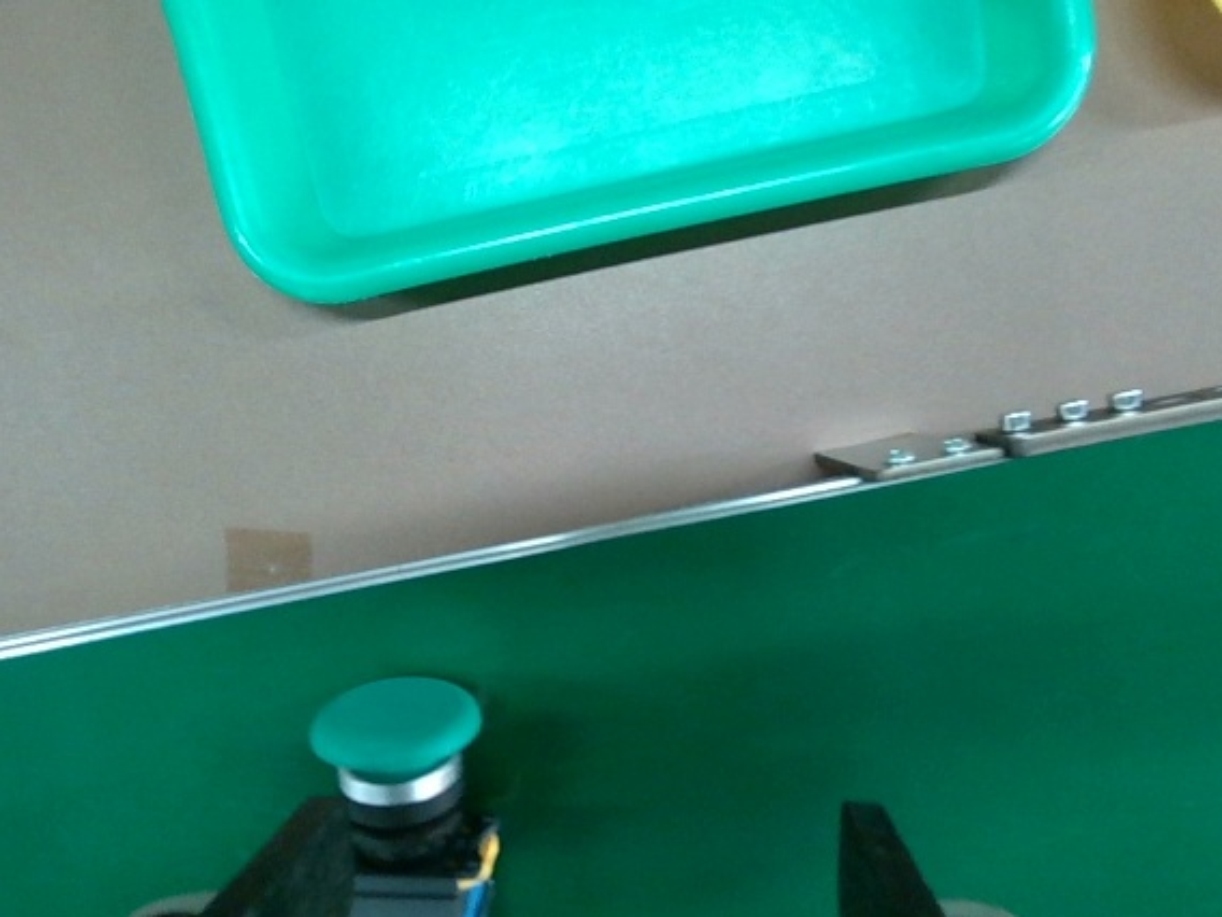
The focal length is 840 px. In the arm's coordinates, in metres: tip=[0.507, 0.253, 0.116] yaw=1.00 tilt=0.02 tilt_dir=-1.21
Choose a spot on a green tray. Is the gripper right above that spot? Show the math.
Green tray: pixel (396, 145)
Going straight down, the gripper lands at: (616, 724)
Offset right in the image ~ -0.068 m
Offset up in the image ~ 0.164 m
Image right, in the arm's axes = (cos(yaw), sin(yaw)) = (cos(1.00), sin(1.00)) = (0.540, 0.841)
Image up, in the arm's axes = (-sin(yaw), cos(yaw)) = (-0.841, 0.540)
Move = offset right * image right + offset up * image up = -0.068 * (0.540, 0.841) + 0.164 * (-0.841, 0.540) = (-0.175, 0.031) m
Target = tip + move = (0.507, 0.253) + (-0.175, 0.031) = (0.332, 0.284) m
Length of the move = sqrt((-0.175)**2 + 0.031**2) = 0.178 m
Lined up (within 0.02 m)? 0.178 >= 0.02, so no
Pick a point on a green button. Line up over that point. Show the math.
Green button: pixel (390, 730)
Going straight down, the gripper lands at: (616, 724)
Offset right in the image ~ -0.053 m
Offset up in the image ~ 0.006 m
Image right, in the arm's axes = (cos(yaw), sin(yaw)) = (cos(1.00), sin(1.00)) = (0.540, 0.841)
Image up, in the arm's axes = (-sin(yaw), cos(yaw)) = (-0.841, 0.540)
Move = offset right * image right + offset up * image up = -0.053 * (0.540, 0.841) + 0.006 * (-0.841, 0.540) = (-0.034, -0.041) m
Target = tip + move = (0.507, 0.253) + (-0.034, -0.041) = (0.473, 0.212) m
Length of the move = sqrt((-0.034)**2 + (-0.041)**2) = 0.053 m
Already lined up (within 0.02 m)? 0.053 >= 0.02, so no
